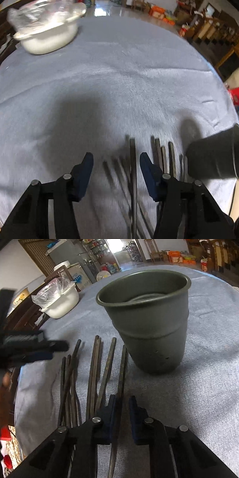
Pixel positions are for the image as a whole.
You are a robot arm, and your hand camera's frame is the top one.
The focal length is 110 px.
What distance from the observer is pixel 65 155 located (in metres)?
0.145

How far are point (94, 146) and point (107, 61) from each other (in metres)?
0.183

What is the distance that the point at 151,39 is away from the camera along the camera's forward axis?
314mm

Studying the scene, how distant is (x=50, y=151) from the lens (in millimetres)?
142

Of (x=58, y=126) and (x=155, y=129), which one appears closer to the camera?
(x=58, y=126)

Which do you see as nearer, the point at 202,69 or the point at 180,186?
the point at 180,186

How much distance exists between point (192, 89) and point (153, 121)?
175mm

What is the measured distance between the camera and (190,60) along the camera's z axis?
12.55 inches

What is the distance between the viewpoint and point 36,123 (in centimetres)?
15.1

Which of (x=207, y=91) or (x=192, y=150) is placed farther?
(x=207, y=91)

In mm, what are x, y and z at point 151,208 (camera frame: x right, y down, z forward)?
(54, 143, 136)

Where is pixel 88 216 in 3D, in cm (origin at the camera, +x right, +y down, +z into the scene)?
(-4.4, 14.3, 11.6)

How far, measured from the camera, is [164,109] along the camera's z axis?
206mm

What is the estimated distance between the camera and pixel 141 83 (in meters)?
0.218

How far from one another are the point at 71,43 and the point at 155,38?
291 millimetres

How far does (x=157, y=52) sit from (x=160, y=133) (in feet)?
0.819

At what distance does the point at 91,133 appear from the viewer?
6.49 inches
